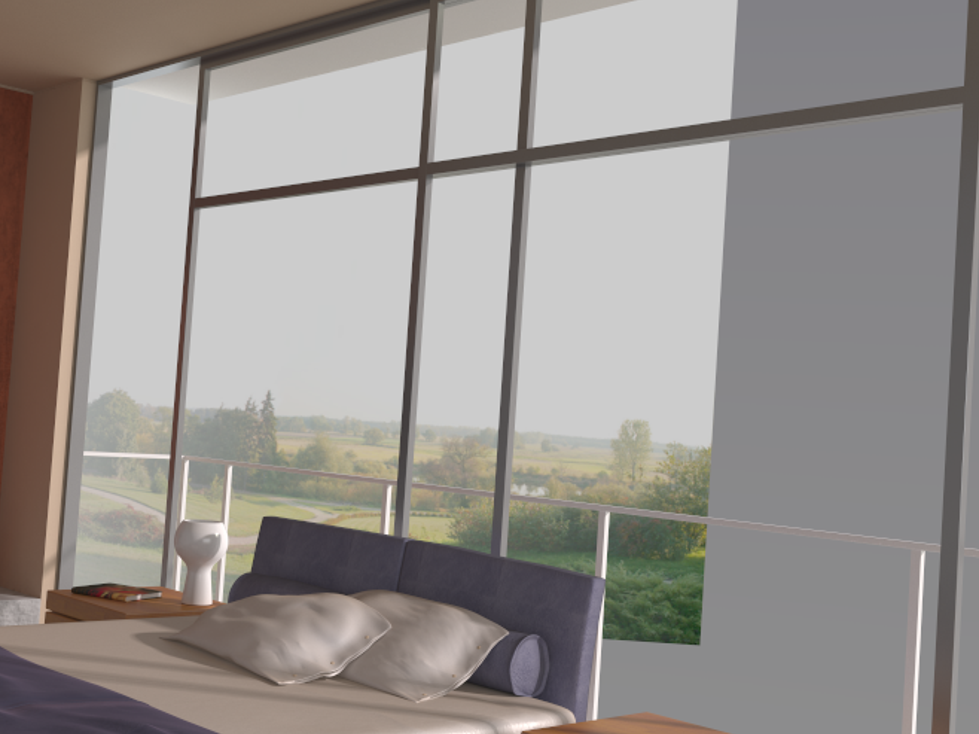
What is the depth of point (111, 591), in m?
5.514
